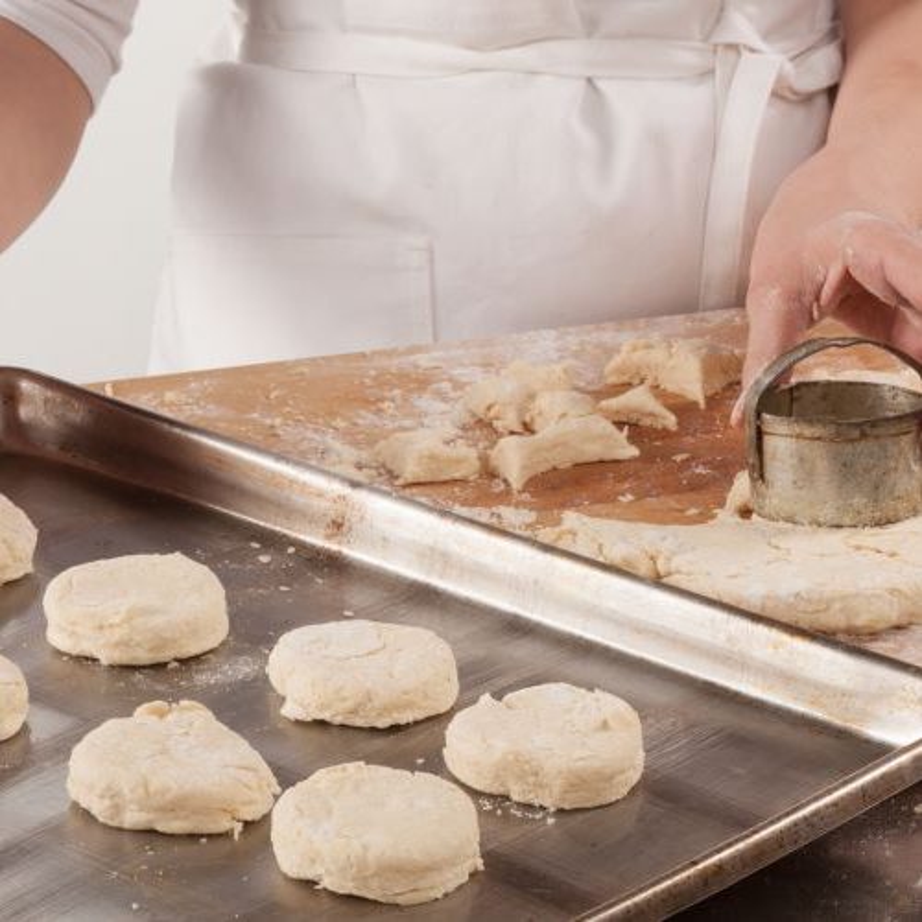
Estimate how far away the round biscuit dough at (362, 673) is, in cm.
133.8
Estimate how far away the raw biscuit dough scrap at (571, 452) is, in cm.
159.1
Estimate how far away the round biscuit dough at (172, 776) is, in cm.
127.3
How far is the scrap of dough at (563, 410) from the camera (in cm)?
164.5
